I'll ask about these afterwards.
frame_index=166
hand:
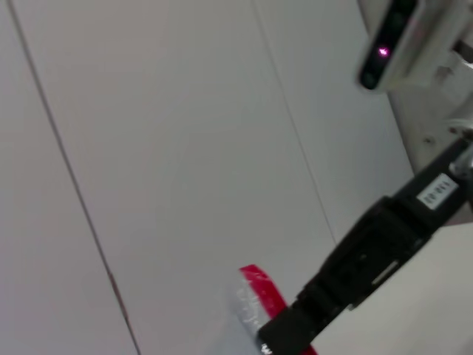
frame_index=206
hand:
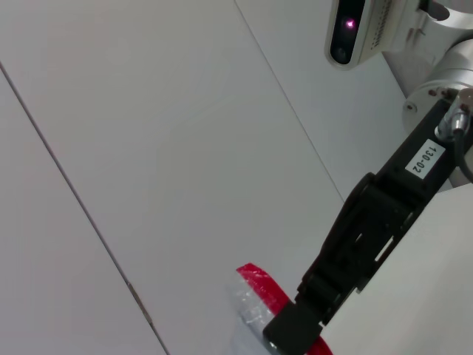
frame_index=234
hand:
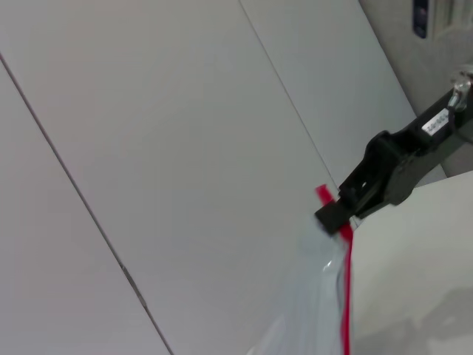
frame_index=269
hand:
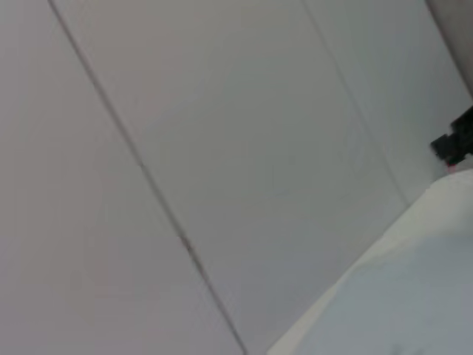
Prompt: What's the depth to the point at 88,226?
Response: Approximately 40.7cm

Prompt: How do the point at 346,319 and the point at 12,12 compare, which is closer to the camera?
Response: The point at 12,12

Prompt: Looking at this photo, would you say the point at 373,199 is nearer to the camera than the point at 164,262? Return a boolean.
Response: False

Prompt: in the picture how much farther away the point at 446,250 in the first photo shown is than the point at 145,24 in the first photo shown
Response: Approximately 22.1cm

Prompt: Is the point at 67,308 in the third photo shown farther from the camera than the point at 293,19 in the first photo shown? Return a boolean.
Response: False

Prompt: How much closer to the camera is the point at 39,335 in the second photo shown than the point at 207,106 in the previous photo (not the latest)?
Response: 19.5cm

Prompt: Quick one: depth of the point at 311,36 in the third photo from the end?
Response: Approximately 77.2cm

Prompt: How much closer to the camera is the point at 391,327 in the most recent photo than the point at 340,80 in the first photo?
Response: 26.0cm

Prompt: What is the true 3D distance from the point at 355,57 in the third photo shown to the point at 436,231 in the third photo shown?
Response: Approximately 38.5cm

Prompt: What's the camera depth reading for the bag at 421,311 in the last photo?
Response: Approximately 52.1cm

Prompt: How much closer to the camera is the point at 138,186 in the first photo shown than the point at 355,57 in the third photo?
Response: 41.4cm

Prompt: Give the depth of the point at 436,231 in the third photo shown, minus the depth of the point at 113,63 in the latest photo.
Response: 21.2cm

